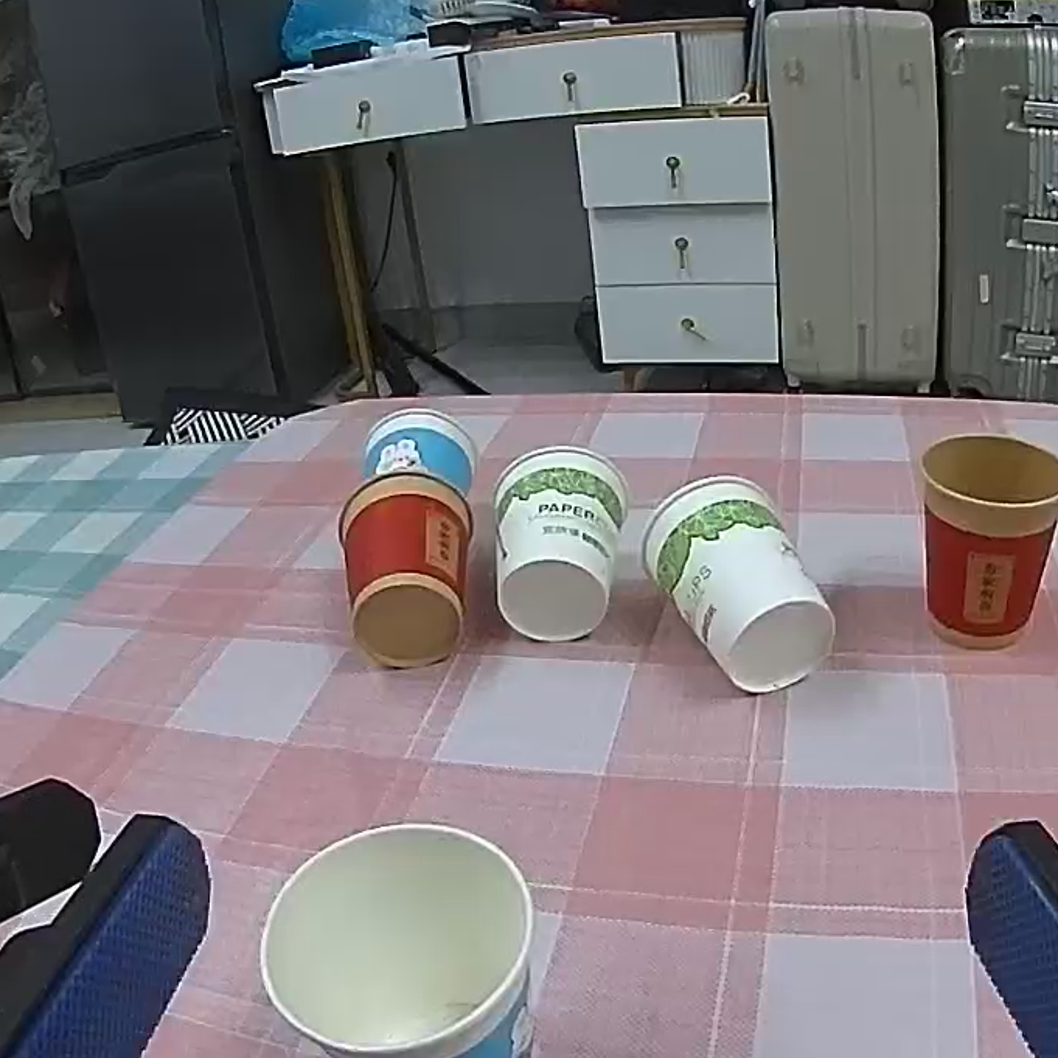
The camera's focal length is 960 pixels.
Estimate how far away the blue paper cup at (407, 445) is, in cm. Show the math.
Physical span ≈ 6.6 cm
Edges: (368, 438), (474, 459)
Apparent span = sqrt((474 - 368)^2 + (459 - 438)^2) = 108 px
Distance = focal length * physical span / apparent span = 960 * 6.6 / 108 = 58.7 cm
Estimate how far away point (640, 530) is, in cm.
56.2
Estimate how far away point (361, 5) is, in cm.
190.3
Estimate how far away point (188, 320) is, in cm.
214.4
